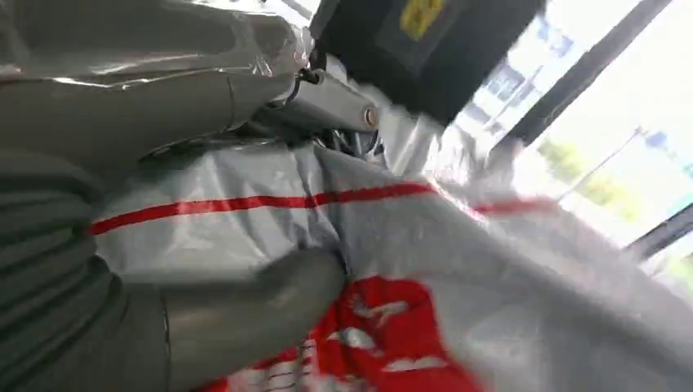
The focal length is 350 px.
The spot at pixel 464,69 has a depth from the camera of 284 mm.
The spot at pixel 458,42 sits 279 mm from the camera.
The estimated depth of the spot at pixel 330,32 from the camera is 309 mm.
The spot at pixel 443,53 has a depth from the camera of 285 mm.
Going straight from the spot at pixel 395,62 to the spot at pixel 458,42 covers 53 mm.
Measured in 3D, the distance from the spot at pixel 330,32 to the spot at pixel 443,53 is 101 mm.
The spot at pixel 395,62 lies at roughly 300 mm from the camera.
